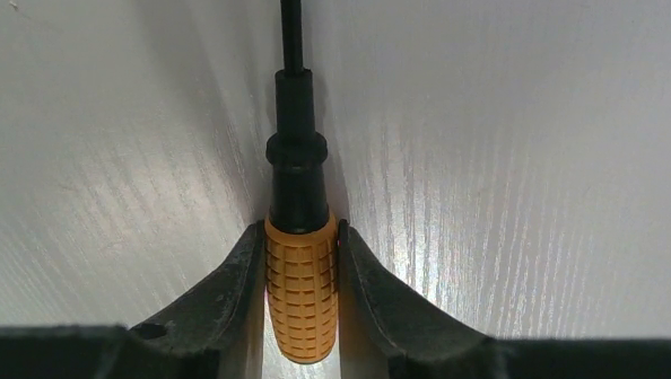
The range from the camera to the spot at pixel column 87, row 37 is eleven centimetres.
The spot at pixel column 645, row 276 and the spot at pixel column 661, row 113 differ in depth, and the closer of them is the spot at pixel column 661, row 113.
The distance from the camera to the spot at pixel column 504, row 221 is fifteen centimetres.
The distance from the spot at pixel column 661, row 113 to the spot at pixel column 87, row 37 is fifteen centimetres.
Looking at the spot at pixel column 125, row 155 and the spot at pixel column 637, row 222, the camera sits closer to the spot at pixel column 125, row 155.
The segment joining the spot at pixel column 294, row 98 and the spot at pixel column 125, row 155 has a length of five centimetres.
